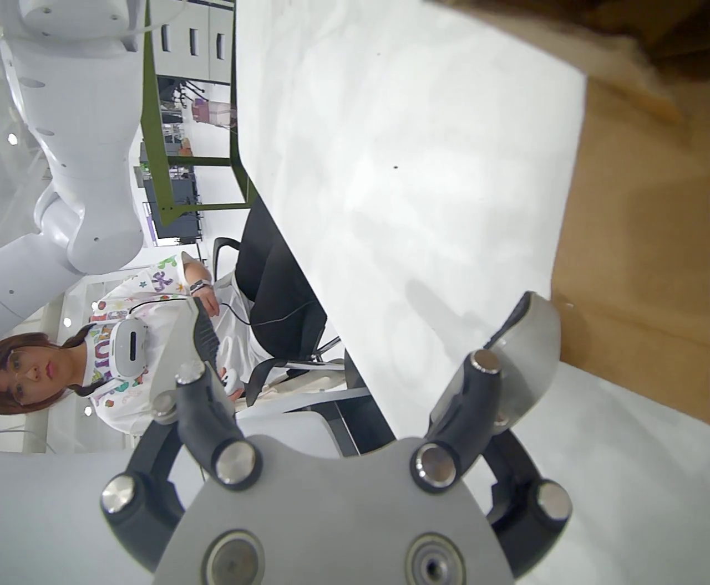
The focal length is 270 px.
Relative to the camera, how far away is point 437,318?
0.164 metres

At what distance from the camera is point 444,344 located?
0.164 m

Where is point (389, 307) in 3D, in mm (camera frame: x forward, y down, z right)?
(206, 22, 35)

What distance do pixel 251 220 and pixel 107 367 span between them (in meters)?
0.524

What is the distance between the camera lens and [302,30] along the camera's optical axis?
8.76 inches

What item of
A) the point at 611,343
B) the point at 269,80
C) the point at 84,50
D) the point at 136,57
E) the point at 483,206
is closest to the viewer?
the point at 611,343

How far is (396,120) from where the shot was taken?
0.158m

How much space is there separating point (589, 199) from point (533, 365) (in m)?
0.062

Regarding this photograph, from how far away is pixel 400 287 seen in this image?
0.190 m

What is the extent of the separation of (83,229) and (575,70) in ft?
1.454

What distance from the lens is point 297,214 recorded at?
32.5 centimetres

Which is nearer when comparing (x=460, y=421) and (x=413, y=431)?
(x=460, y=421)

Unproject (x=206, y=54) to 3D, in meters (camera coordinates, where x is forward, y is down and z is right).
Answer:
(1.161, -1.035, -0.629)

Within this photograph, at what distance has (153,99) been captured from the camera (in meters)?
0.665

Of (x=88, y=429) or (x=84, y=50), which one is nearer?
(x=84, y=50)

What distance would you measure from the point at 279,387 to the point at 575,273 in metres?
0.878

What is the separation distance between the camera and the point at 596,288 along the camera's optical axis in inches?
3.52

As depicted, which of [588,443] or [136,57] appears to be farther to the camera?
[136,57]

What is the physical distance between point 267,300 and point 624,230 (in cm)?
68.0

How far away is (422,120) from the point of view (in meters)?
0.142

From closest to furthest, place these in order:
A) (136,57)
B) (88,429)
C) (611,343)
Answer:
(611,343), (136,57), (88,429)

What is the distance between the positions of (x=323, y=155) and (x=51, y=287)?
39.1cm

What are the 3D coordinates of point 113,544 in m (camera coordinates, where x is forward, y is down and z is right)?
(0.216, 0.251, -0.214)
